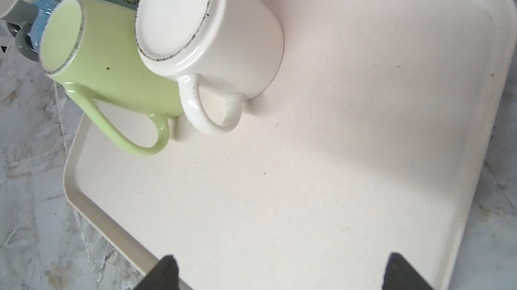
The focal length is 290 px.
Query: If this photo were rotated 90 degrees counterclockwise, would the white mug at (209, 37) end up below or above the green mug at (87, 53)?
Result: above
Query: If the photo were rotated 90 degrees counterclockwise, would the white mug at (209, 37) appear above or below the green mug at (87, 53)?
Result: above
